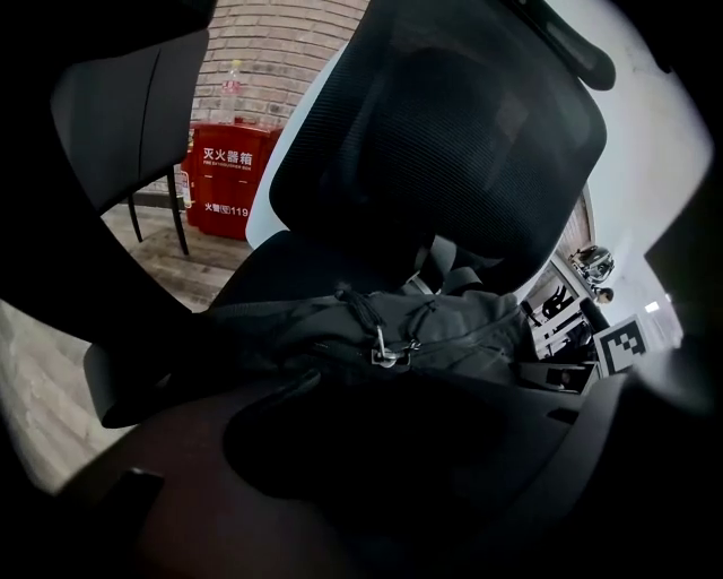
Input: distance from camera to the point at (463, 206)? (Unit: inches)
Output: 7.5in
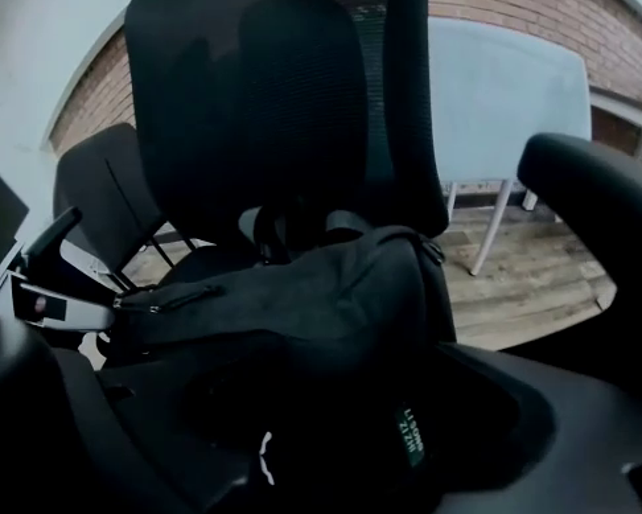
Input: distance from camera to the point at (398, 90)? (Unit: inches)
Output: 5.1in
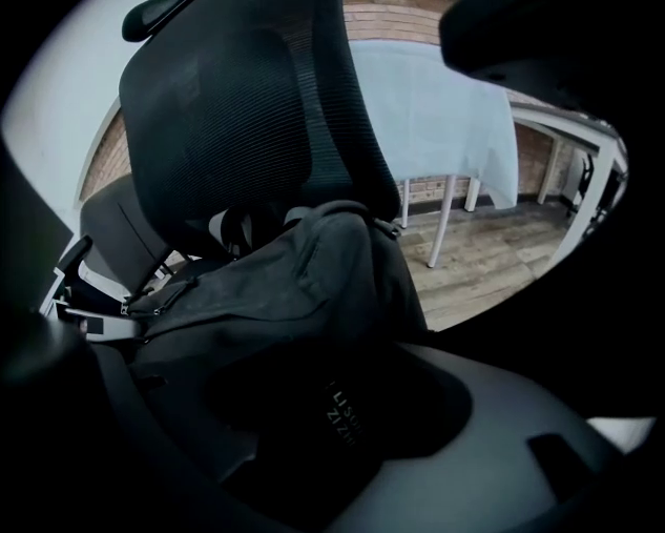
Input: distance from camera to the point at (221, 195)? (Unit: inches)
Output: 7.3in
